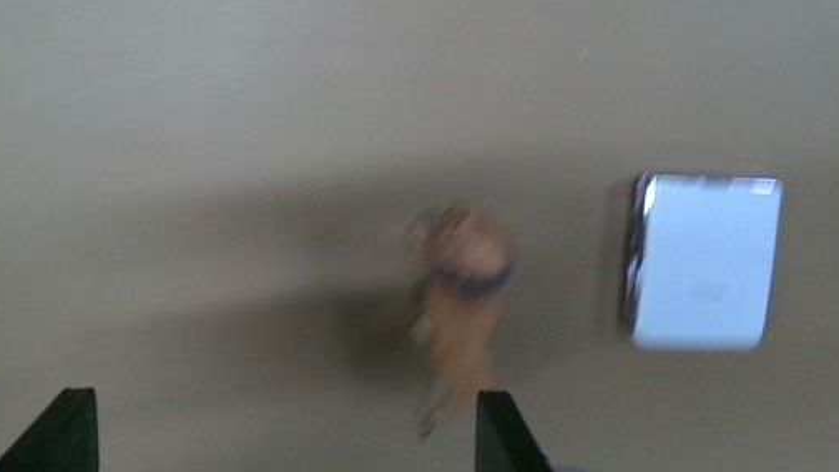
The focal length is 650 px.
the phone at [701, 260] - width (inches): 3.0
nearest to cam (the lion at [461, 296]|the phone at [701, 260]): lion
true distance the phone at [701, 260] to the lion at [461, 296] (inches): 5.5
